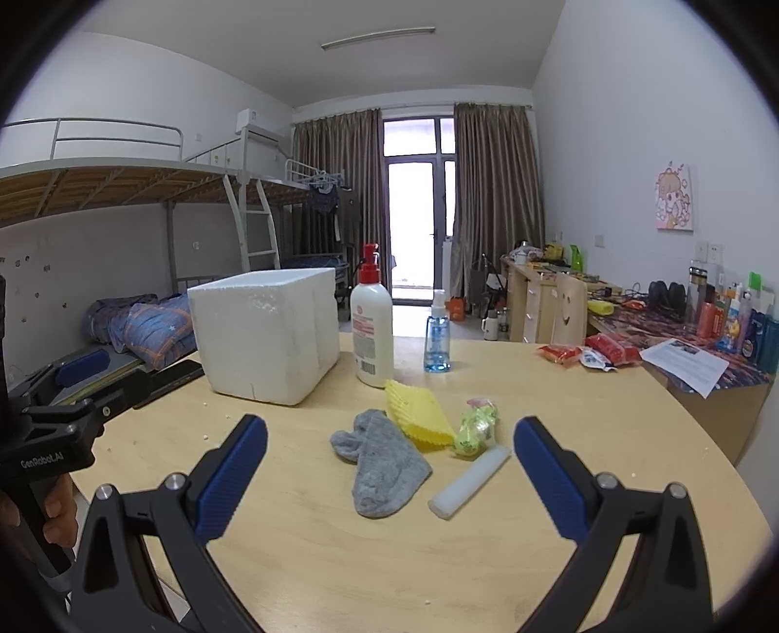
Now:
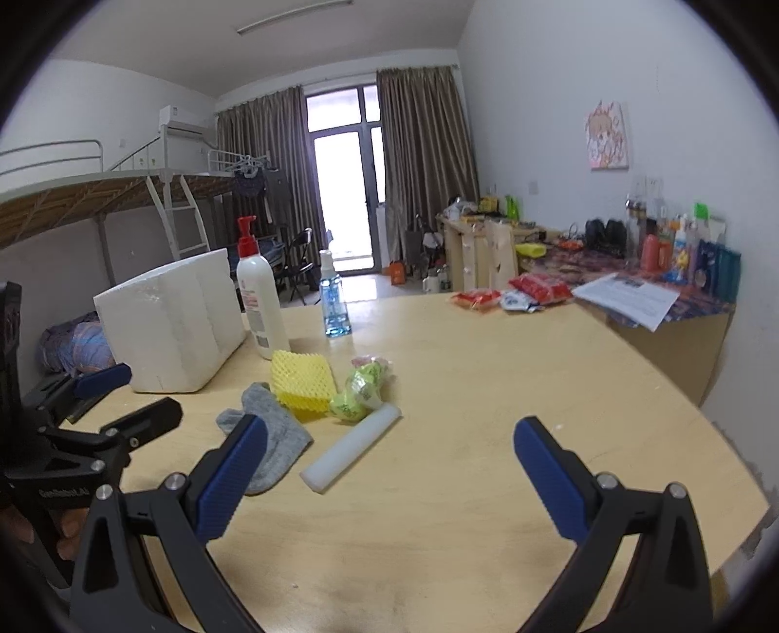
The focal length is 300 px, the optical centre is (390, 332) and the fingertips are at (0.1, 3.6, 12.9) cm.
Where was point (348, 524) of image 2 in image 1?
[477, 548]
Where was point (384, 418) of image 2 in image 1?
[498, 457]
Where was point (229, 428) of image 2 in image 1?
[344, 450]
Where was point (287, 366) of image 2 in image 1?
[404, 398]
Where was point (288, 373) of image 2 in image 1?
[407, 404]
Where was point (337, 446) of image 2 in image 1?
[461, 479]
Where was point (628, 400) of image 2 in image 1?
[685, 457]
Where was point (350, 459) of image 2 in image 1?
[472, 490]
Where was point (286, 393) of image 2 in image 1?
[412, 424]
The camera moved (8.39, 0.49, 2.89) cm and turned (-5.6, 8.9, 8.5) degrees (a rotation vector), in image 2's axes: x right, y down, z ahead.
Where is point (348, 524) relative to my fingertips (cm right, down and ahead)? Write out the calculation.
In image 1: (477, 548)
Lens distortion: too large to triangulate
Depth by eye ≈ 16.7 cm
Right of the camera ≈ -2.7 cm
Down from the camera ≈ 12.7 cm
Offset = (right, down, depth) − fingertips = (-2.7, 12.7, 16.7) − (0.1, 3.6, 12.9) = (-2.8, 9.1, 3.8) cm
Would closing now pinch that exact spot? no
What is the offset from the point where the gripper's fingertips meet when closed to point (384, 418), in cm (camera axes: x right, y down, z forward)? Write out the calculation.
In image 1: (498, 457)
Lens distortion: too large to triangulate
Depth by eye ≈ 25.3 cm
Right of the camera ≈ -0.5 cm
Down from the camera ≈ 7.6 cm
Offset = (right, down, depth) − fingertips = (-0.5, 7.6, 25.3) − (0.1, 3.6, 12.9) = (-0.6, 4.0, 12.4) cm
Would closing now pinch that exact spot? no
